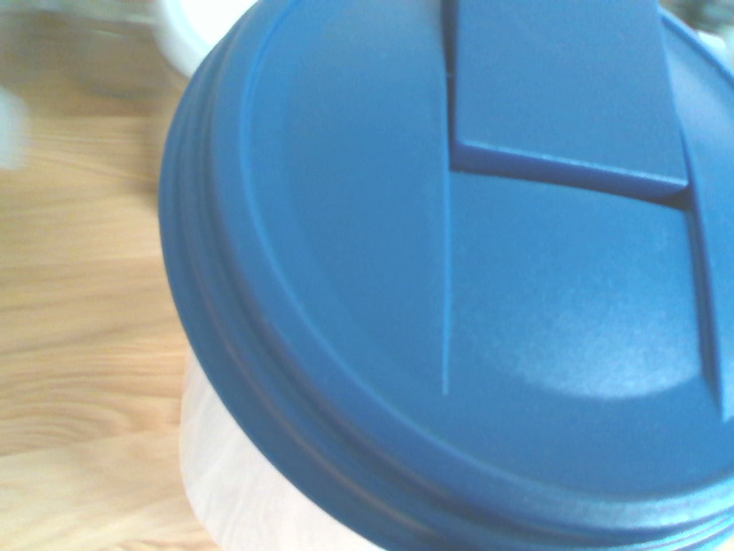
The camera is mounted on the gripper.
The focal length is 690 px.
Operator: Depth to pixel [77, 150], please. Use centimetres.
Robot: 40.8 cm.
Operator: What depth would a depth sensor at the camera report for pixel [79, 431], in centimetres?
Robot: 33.9 cm.
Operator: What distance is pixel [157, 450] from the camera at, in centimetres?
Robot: 34.6 cm.
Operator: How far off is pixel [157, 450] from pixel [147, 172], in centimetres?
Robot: 16.6 cm.
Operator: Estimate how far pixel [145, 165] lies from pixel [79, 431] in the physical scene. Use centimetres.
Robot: 16.1 cm.
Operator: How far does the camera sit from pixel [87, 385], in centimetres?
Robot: 35.0 cm.
